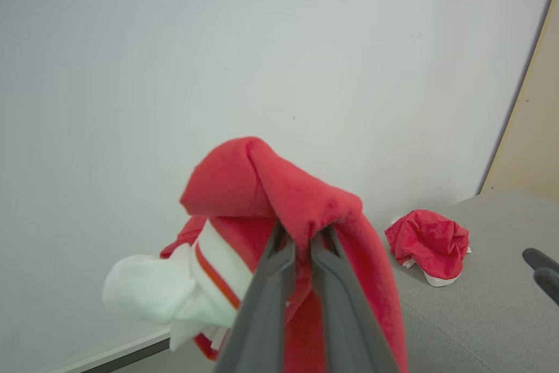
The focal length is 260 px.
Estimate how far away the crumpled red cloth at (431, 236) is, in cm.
53.0
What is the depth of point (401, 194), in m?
1.086
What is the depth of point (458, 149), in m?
1.235
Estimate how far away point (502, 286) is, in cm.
49.8
